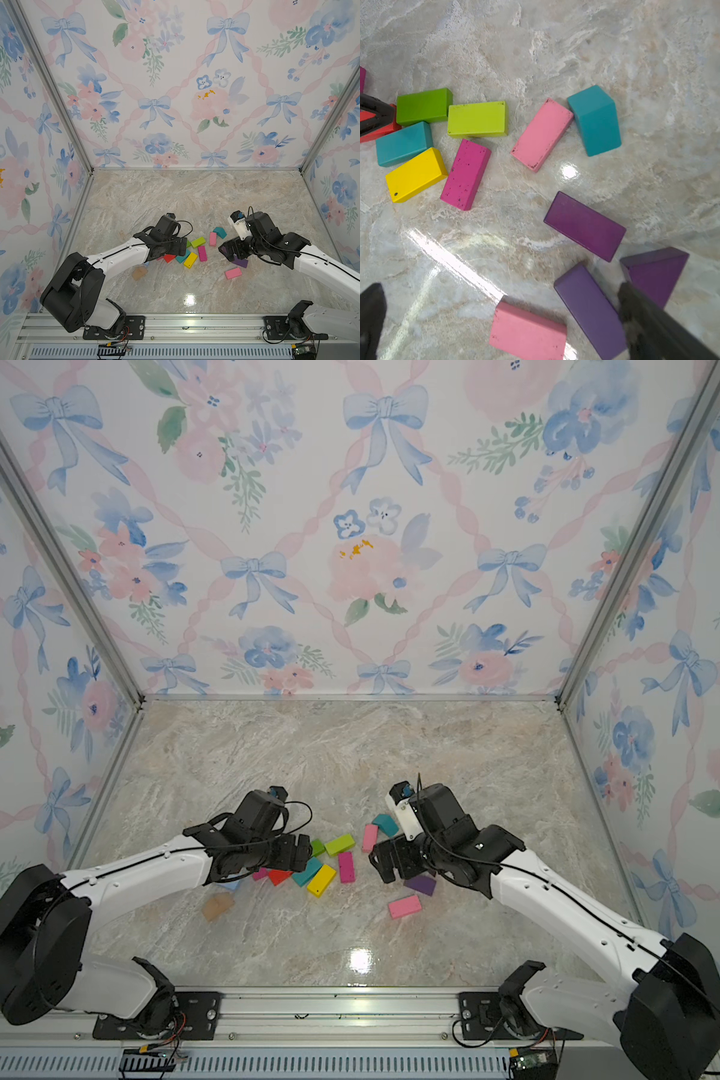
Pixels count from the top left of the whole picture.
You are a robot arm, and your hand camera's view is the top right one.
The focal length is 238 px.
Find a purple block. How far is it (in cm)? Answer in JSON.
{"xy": [588, 311], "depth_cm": 18.5}
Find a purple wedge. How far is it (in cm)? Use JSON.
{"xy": [658, 275], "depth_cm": 16.5}
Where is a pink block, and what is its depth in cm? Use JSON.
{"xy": [527, 337], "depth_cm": 19.2}
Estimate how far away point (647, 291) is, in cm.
16.6
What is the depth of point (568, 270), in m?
0.203
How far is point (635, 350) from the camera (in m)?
0.084
